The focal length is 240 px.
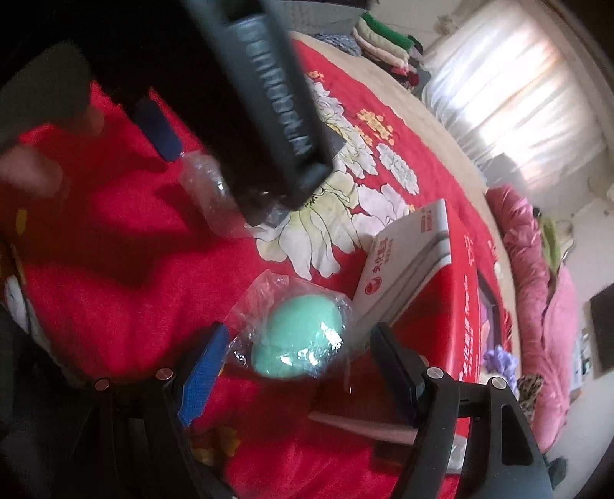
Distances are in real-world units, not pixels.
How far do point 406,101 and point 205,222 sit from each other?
121.4 cm

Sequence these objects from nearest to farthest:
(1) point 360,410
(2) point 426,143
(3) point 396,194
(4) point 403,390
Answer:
(4) point 403,390 < (1) point 360,410 < (3) point 396,194 < (2) point 426,143

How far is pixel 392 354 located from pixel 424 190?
15.11 inches

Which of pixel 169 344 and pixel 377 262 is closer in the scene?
pixel 169 344

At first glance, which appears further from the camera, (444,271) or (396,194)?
(396,194)

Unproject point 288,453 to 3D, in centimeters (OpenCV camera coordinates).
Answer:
(-0.8, 11.0, 10.4)

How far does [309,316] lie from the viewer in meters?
0.11

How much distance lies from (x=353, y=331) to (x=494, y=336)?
35.6 cm

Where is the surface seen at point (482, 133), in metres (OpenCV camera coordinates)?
(1.990, -1.425, 1.749)

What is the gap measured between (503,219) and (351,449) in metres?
1.18

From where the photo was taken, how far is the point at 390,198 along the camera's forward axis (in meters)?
0.28

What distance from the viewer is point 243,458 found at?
93 millimetres

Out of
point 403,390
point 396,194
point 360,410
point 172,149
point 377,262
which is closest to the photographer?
point 403,390

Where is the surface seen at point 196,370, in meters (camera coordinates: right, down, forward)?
(-0.037, 0.038, 0.070)

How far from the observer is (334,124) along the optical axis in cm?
30.0

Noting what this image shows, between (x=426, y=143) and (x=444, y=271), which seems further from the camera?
(x=426, y=143)

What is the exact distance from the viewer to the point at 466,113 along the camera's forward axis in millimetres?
1697

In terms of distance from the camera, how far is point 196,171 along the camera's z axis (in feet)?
0.38

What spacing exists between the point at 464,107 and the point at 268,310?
2.86 metres

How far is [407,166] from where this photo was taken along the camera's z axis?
38.1 centimetres

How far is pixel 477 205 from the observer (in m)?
0.67

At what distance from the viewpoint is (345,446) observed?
120 mm

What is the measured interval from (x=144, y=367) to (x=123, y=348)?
0.01 meters
